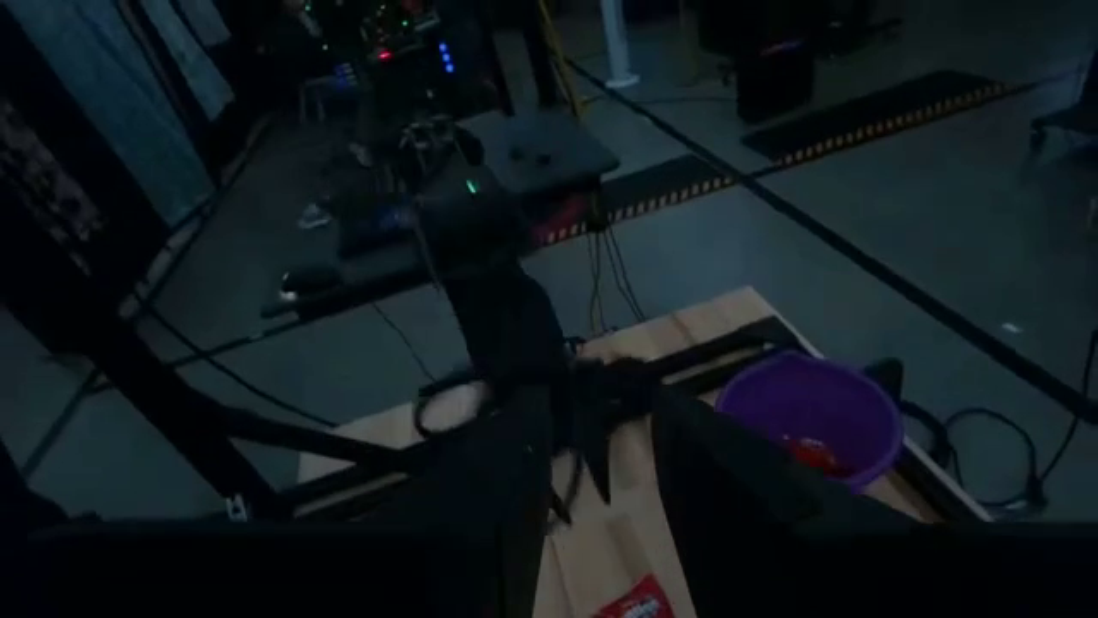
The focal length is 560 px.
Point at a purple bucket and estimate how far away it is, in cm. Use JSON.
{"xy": [798, 397], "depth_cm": 61.8}
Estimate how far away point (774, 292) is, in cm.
227.0
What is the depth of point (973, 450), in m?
1.53
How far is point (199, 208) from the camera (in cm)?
441.7
